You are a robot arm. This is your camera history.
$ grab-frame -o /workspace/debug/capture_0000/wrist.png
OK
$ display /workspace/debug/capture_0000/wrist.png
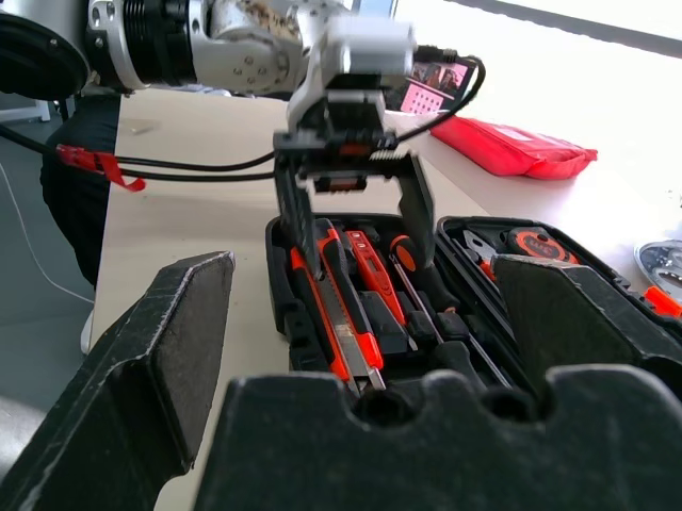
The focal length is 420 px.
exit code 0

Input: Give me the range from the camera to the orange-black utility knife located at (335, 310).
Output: ~23.9 cm
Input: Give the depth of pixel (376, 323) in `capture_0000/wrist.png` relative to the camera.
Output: ~24.6 cm
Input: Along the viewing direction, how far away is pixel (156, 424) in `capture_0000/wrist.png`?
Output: ~6.2 cm
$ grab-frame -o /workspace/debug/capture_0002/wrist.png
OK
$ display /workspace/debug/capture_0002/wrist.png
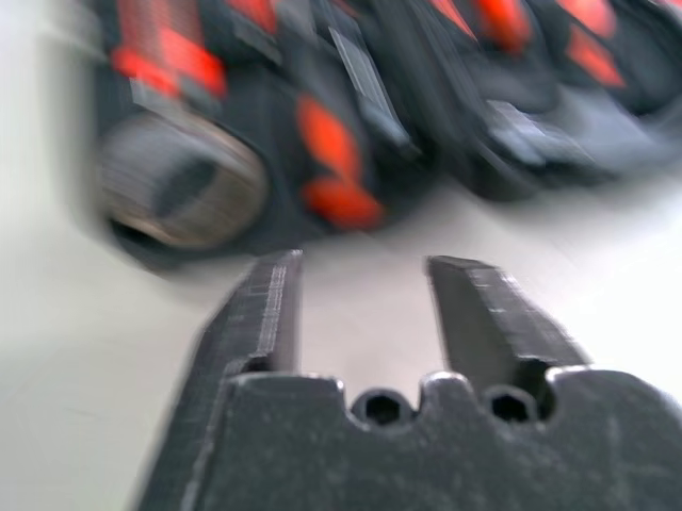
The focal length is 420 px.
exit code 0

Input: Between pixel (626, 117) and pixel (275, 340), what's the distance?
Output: ~19.2 cm
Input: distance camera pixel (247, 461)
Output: ~5.0 cm
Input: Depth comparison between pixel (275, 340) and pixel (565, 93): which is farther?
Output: pixel (565, 93)
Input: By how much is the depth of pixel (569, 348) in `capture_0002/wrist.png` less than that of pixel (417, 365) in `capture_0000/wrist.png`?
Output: 17.7 cm
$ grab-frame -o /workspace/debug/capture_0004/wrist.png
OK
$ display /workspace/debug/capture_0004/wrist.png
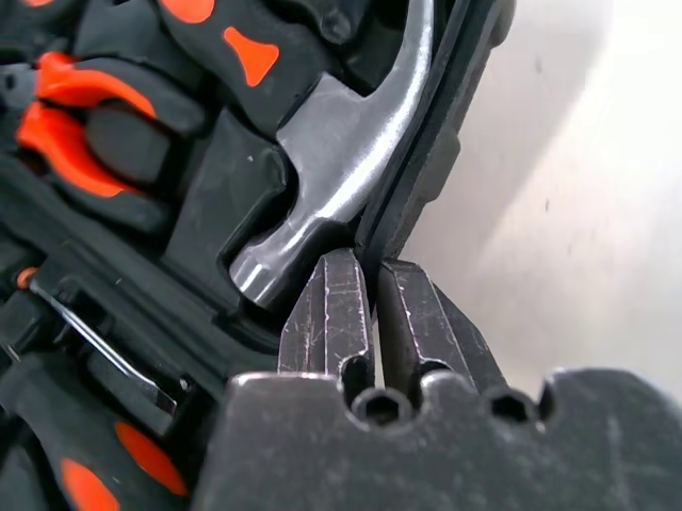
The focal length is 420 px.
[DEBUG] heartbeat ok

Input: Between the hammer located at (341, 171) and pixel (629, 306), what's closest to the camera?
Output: the hammer located at (341, 171)
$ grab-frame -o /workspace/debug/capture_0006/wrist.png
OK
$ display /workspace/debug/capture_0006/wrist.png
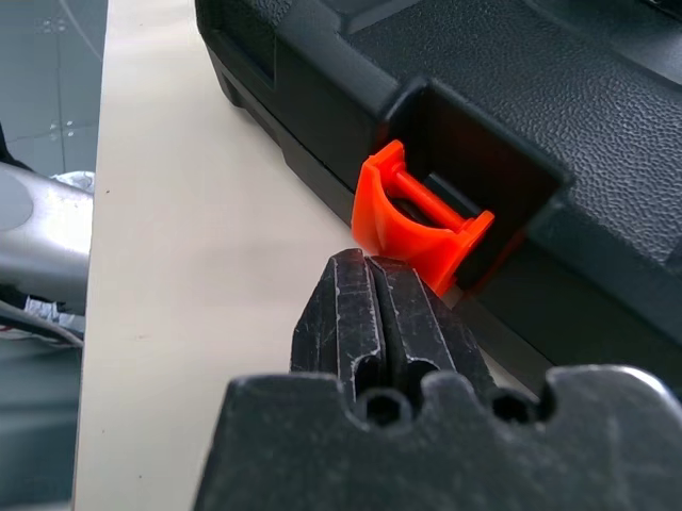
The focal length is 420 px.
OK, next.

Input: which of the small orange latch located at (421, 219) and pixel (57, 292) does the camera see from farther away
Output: pixel (57, 292)
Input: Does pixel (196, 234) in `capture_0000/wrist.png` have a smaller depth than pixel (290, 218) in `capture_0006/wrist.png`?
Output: no
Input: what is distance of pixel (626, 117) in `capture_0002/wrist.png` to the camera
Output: ~18.0 cm
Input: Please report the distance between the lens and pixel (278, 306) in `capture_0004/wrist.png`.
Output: ~10.1 cm
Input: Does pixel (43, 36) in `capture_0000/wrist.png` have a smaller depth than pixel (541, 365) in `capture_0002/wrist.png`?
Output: no
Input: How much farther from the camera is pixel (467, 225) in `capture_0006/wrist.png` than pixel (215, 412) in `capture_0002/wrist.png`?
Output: 2.9 cm
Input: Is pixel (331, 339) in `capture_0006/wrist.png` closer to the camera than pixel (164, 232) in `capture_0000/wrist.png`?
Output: yes
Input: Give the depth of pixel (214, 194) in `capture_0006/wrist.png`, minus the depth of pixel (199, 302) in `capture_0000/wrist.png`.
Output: 7.5 cm
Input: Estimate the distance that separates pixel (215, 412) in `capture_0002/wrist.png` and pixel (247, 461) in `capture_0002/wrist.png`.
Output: ~1.4 cm
